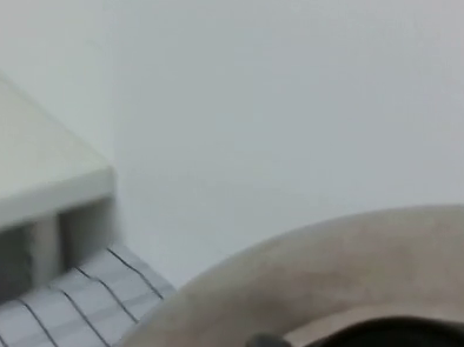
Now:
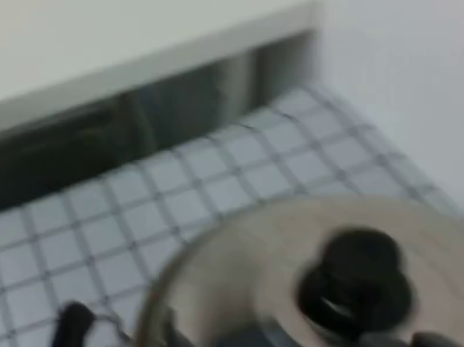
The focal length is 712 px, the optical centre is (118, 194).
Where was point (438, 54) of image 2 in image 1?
[218, 213]
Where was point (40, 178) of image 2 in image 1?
out of view
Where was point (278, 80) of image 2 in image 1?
[86, 246]
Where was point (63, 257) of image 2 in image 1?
out of view
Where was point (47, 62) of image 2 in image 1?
out of view
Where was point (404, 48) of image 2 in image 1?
[190, 210]
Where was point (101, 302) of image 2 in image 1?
out of view
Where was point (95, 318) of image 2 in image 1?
out of view
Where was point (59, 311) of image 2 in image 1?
out of view
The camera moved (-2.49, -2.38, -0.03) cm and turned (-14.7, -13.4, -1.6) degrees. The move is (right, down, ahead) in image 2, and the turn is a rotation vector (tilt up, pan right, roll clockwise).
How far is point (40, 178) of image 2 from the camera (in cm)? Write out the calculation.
Match in image 1: out of view, so can't triangulate
Depth by eye: about 172.0 cm
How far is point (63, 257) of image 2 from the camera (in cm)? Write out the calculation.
Match in image 1: out of view, so can't triangulate
Depth by eye: about 66.0 cm
